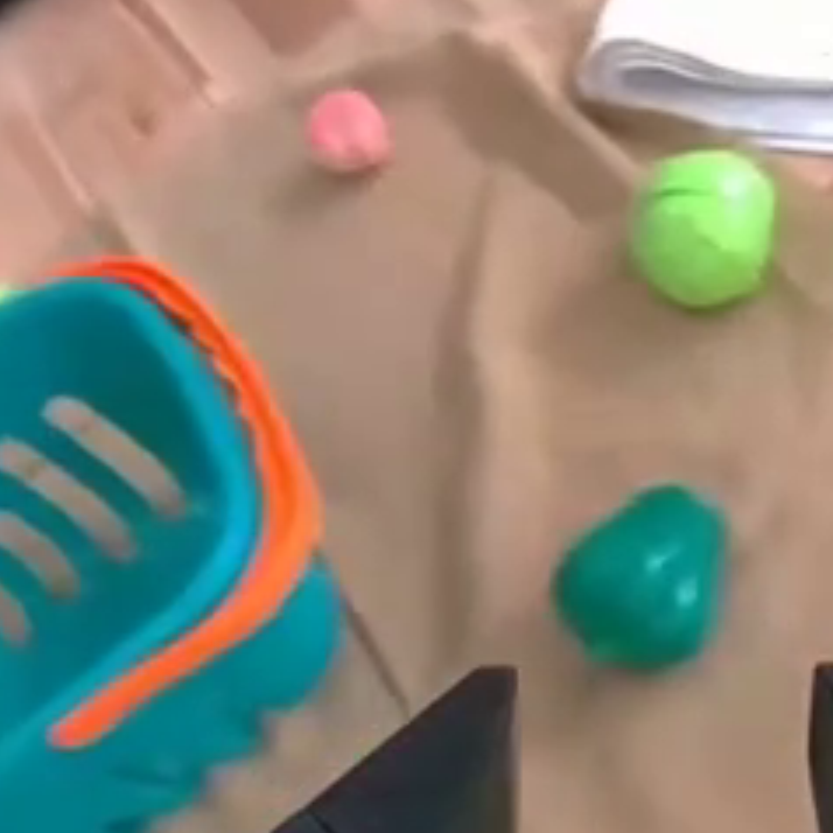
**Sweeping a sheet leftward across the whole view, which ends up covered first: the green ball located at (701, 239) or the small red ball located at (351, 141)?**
the green ball

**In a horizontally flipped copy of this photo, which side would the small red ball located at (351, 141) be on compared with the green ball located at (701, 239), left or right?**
right

